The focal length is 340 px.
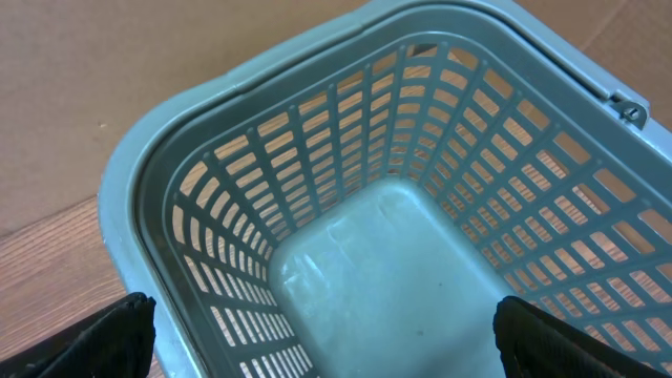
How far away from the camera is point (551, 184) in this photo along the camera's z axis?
0.260 meters

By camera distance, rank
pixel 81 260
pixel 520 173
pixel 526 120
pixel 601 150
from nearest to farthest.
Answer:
1. pixel 601 150
2. pixel 526 120
3. pixel 520 173
4. pixel 81 260

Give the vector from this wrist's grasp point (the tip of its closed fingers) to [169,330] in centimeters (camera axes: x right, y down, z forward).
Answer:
(-7.2, 2.8, 5.5)

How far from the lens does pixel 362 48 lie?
227 mm

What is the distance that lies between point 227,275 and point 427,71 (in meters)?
0.240

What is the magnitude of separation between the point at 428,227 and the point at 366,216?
0.079 meters

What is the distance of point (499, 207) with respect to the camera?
0.376 meters

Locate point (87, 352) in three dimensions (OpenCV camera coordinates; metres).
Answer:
(-0.050, 0.034, 0.069)

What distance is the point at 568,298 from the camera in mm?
306

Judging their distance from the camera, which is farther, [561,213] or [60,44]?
[60,44]

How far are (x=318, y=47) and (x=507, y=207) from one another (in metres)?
0.232

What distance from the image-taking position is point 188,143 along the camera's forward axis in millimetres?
198

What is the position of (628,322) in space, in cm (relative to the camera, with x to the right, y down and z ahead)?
(24.1, 11.0, 27.5)

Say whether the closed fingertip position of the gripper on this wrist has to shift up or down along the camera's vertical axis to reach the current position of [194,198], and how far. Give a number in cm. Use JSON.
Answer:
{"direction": "up", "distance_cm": 2.7}

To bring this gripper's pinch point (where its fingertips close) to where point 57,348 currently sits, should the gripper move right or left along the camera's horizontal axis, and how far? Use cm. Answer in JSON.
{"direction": "left", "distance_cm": 5.2}

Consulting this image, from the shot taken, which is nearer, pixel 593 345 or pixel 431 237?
pixel 593 345

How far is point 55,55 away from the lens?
0.310m

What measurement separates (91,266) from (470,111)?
0.503 metres

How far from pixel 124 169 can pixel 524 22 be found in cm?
24.5

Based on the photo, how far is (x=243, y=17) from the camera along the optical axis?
0.361 metres

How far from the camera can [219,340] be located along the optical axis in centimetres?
18.5

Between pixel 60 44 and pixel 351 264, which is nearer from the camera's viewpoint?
pixel 60 44

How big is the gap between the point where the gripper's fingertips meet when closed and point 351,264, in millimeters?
328

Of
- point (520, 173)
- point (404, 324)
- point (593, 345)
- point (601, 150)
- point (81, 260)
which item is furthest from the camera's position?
point (81, 260)

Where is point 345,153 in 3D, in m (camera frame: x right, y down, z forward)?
(0.013, -0.035, 0.352)

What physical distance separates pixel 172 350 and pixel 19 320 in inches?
17.20

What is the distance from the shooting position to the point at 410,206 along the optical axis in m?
0.444
